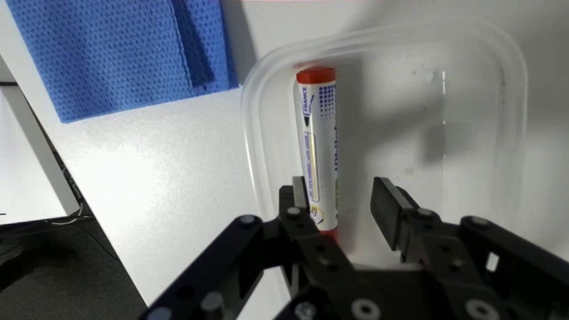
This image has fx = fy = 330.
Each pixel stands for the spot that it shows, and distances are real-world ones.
The spot at pixel (337, 82) from the spot at pixel (238, 141), distance? Reply in plain English.
Answer: A straight line from the spot at pixel (337, 82) to the spot at pixel (238, 141) would be 7.5 centimetres long.
Does the spot at pixel (441, 224) sit beyond the 9 centimetres mark from the camera?
Answer: yes
At what distance from the camera does the spot at pixel (244, 66) appear? Reply in plain English.
Answer: Seen from the camera, the spot at pixel (244, 66) lies at a depth of 19.7 centimetres.
How far away from the viewer does the spot at pixel (459, 50) sit? Reply in plain English.
Answer: The spot at pixel (459, 50) has a depth from the camera of 17.2 centimetres.
Check: the spot at pixel (434, 113) nearer than 10 centimetres to camera?
Answer: no
Guess how far the spot at pixel (464, 101) is from the lens. Reply in plain English.
Answer: Relative to the camera, the spot at pixel (464, 101) sits at a depth of 18.1 centimetres.
